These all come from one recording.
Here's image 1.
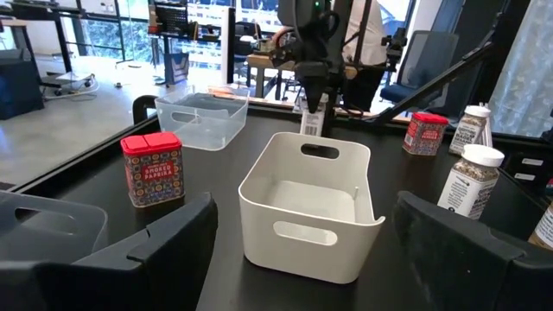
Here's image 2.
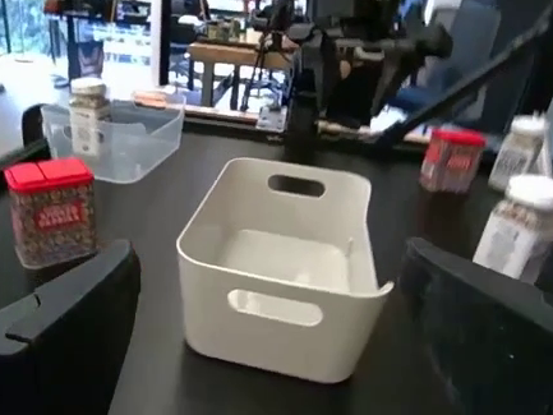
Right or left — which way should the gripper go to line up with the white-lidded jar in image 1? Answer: right
